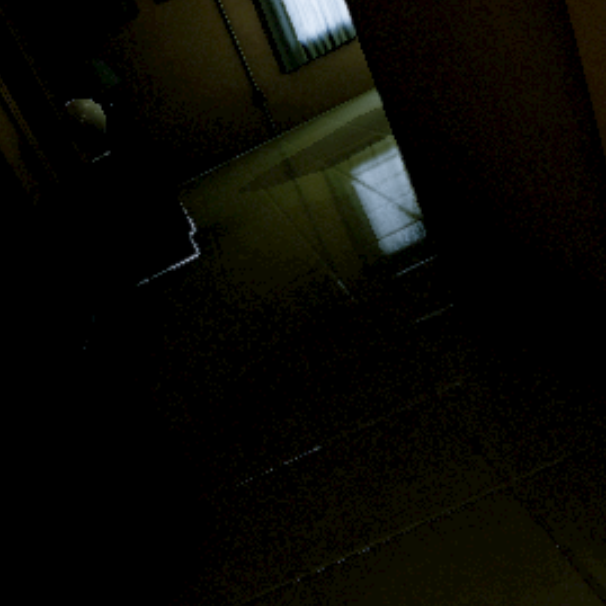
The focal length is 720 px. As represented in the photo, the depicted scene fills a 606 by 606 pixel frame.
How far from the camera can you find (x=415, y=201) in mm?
3851

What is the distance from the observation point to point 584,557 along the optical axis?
1.38 meters

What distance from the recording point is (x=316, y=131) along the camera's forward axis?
285 inches

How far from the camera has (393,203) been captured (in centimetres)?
399

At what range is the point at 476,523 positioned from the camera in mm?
1571

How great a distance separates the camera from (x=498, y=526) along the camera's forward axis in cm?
154

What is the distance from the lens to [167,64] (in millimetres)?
7737
